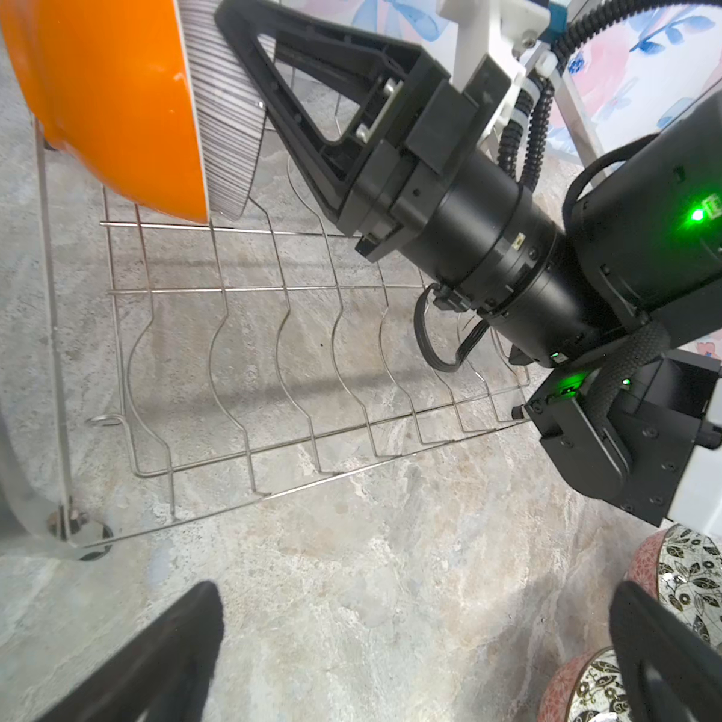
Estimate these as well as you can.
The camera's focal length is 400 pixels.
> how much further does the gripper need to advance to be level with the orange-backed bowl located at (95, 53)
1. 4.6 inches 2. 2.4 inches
1. 4.6 inches
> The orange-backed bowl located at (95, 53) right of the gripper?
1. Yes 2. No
2. No
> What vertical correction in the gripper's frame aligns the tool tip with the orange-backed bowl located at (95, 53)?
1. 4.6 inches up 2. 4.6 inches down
1. 4.6 inches up
